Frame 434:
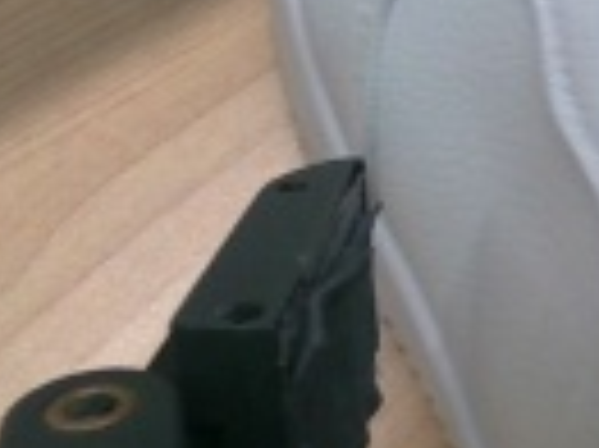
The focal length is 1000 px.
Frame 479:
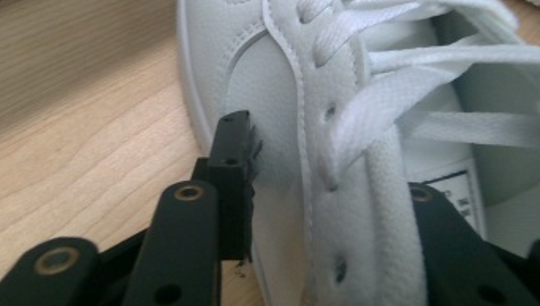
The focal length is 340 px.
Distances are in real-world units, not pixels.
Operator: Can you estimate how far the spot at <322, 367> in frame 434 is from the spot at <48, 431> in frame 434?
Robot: About 0.9in.
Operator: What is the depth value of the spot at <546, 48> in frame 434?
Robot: About 4.3in.
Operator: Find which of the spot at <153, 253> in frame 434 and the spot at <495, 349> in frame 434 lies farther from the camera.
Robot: The spot at <153, 253> in frame 434.
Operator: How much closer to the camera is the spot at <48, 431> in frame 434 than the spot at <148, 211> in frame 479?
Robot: 2.6in.
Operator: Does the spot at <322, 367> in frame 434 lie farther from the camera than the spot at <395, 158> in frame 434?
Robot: No.
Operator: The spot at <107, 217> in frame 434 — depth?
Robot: About 7.4in.
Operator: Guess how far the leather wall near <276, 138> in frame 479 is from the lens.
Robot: About 3.6in.
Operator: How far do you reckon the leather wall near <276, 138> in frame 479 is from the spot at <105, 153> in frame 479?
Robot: About 3.5in.
